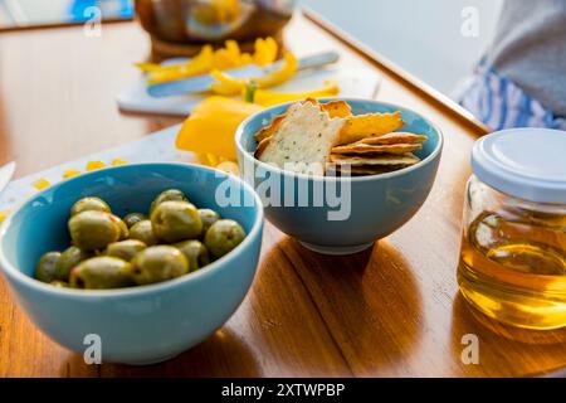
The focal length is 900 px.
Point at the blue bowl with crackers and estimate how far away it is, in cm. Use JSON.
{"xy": [338, 169], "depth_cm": 52.2}
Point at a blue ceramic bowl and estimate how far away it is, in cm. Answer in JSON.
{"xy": [352, 195], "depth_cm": 51.5}
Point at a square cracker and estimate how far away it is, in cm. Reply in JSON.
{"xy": [301, 140], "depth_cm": 54.6}
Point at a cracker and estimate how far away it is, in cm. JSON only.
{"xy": [374, 159], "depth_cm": 52.2}
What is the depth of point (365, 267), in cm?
55.2
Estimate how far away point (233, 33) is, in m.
0.981
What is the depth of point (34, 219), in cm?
49.5
